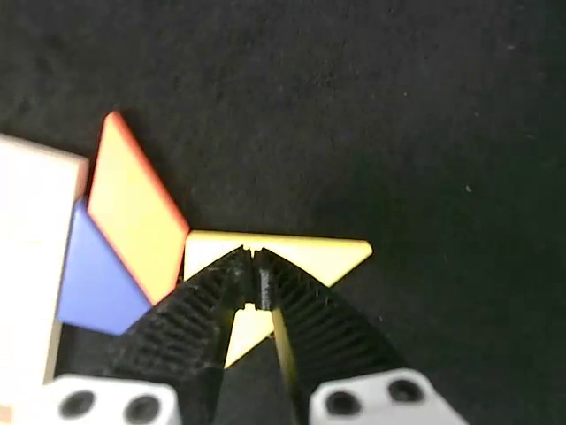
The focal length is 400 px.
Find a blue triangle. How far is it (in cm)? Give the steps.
Position in the image: (97, 284)
Endpoints: (60, 293), (117, 256)
Apparent size = sqrt((117 - 60)^2 + (293 - 256)^2) = 68 px
Actual size: about 2.8 cm
Depth = focal length * actual size / apparent size = 400 * 2.8 / 68 = 16.5 cm
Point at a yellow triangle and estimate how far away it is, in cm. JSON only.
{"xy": [306, 256], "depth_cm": 15.9}
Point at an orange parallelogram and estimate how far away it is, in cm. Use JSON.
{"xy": [133, 207], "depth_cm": 15.1}
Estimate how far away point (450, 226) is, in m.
0.161
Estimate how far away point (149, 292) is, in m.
0.160
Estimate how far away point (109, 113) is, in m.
0.144
